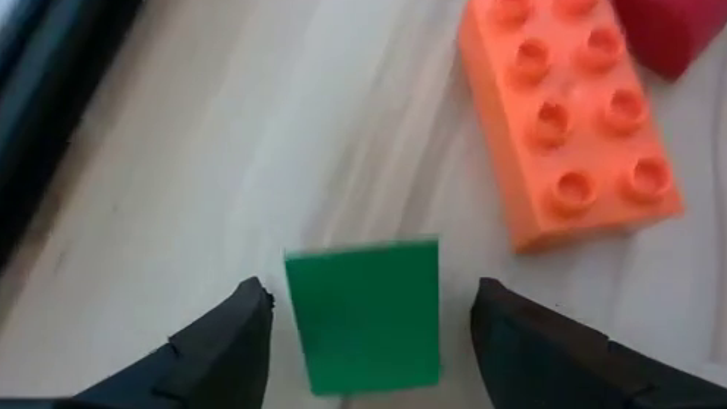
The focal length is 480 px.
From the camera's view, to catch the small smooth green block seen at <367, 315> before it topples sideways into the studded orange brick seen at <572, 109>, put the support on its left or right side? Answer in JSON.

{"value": "right"}

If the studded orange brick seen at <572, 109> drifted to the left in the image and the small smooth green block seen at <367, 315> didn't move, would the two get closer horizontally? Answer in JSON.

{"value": "yes"}

